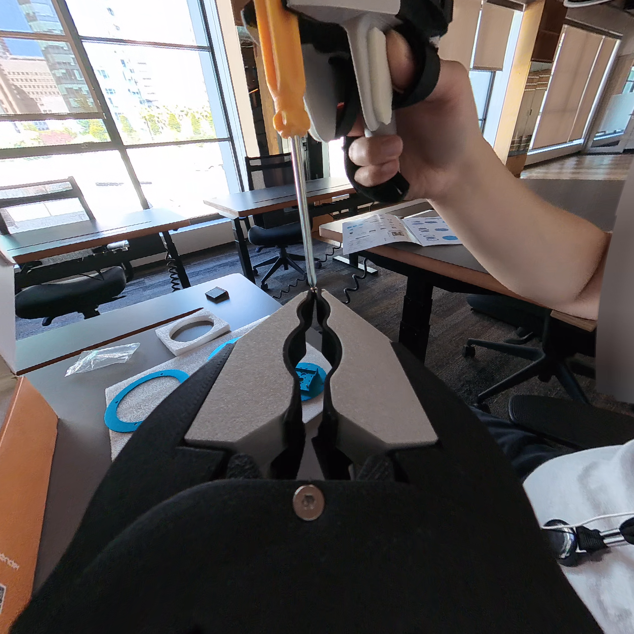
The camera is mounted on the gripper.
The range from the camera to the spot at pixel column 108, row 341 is 57.0 centimeters.
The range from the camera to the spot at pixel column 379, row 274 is 239.8 centimeters.
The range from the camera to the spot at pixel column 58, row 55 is 228.3 centimeters.
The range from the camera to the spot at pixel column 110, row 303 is 239.9 centimeters.
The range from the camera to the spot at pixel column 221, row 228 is 333.9 centimeters.
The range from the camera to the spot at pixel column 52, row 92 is 234.4 centimeters.
